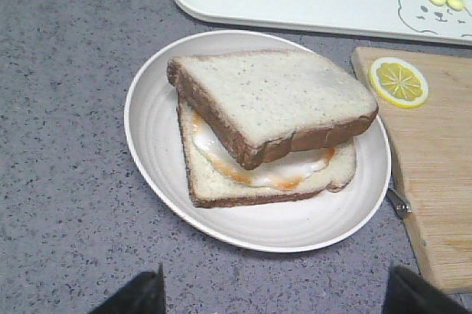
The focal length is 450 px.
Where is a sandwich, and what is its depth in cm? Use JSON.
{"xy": [271, 118], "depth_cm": 28.5}
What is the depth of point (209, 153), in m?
0.30
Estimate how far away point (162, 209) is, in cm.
29.7
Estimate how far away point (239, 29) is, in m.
0.41
